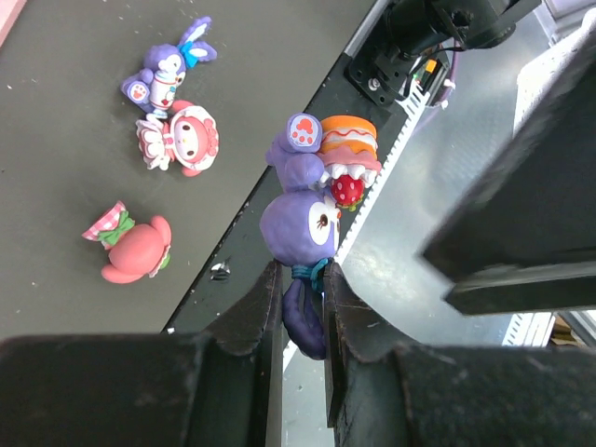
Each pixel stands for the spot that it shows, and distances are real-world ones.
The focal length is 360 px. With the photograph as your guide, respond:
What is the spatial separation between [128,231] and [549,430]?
0.285m

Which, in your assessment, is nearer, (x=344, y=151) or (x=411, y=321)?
(x=344, y=151)

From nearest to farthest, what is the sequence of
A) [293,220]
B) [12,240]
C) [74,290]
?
[293,220]
[12,240]
[74,290]

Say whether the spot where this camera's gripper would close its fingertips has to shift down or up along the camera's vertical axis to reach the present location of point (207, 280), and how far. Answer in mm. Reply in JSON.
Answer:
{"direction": "down", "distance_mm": 32}

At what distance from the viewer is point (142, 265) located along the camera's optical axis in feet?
0.893

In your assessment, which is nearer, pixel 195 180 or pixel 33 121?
pixel 33 121

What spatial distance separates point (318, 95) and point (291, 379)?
0.982ft

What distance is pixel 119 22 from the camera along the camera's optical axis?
0.948ft

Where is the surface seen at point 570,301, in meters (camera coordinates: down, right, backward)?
(0.029, 0.102, -0.137)

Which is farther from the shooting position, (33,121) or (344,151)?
(33,121)

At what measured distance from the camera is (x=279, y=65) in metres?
0.362

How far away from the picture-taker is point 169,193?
313 mm

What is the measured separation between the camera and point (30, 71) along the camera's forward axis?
26.1 centimetres

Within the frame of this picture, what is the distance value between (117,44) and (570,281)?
337mm

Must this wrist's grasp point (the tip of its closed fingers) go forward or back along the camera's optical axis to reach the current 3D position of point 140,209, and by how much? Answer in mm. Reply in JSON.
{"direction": "forward", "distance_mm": 152}

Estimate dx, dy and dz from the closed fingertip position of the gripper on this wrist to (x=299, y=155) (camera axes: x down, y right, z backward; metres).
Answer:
(-0.044, -0.002, 0.019)

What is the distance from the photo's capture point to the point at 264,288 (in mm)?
111

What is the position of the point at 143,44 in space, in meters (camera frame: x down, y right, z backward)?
(-0.149, -0.132, -0.299)

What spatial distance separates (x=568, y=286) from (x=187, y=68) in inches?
12.38

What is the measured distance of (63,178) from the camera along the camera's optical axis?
0.898 feet

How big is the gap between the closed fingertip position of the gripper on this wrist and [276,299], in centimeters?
4.7

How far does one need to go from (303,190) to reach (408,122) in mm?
360

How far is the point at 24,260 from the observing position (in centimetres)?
26.3

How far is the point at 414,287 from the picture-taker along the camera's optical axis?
46.5 centimetres

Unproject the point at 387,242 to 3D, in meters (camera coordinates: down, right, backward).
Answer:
(0.022, 0.103, -0.439)

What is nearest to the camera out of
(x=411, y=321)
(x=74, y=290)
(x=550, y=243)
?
(x=550, y=243)

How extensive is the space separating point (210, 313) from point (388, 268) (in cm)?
21.9
